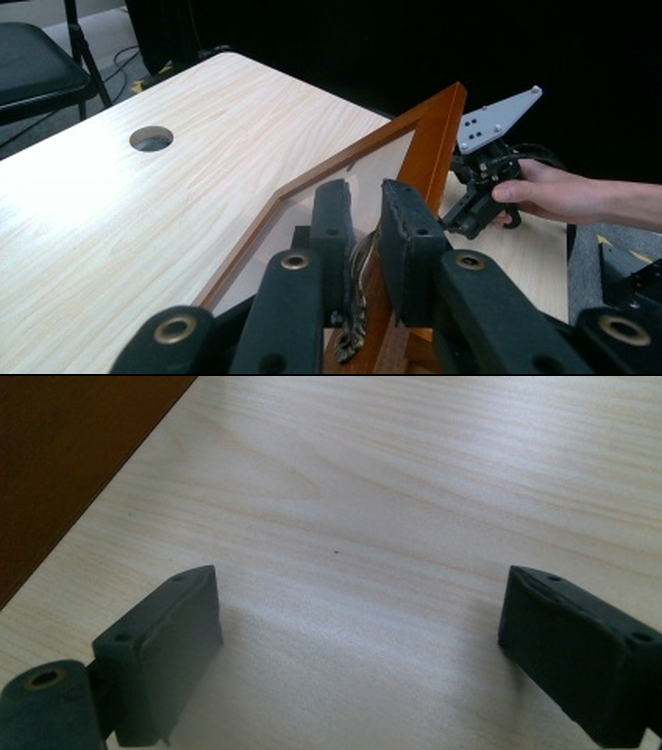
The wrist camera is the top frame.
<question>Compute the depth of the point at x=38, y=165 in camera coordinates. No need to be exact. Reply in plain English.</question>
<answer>Maybe 365 mm.</answer>
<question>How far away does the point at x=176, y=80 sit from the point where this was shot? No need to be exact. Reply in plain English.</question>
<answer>It's about 516 mm away.</answer>
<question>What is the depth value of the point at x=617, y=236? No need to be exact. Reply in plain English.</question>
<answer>It's roughly 1590 mm from the lens.</answer>
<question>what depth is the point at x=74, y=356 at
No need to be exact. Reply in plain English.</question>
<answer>I'd estimate 256 mm.</answer>
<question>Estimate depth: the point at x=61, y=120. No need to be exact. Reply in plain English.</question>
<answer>The depth is 1377 mm.</answer>
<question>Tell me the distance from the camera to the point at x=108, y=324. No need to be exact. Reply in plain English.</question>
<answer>The depth is 274 mm.</answer>
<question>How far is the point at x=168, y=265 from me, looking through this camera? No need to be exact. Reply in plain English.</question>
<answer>Around 317 mm.</answer>
